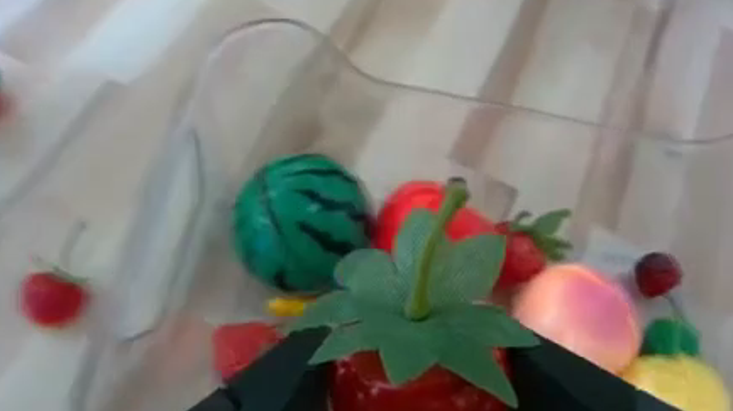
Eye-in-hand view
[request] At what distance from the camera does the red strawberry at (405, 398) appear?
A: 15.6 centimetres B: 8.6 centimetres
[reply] B
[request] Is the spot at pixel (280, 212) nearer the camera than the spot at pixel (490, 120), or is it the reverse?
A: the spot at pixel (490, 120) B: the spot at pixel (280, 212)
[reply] B
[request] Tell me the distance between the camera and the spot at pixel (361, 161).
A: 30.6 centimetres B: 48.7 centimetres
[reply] A
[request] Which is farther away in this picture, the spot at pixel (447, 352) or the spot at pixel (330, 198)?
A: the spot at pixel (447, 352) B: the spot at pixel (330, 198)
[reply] B
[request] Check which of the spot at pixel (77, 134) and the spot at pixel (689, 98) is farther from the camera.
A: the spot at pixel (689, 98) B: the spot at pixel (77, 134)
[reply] A
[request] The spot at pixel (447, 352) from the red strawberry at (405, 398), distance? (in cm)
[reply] 1.0 centimetres
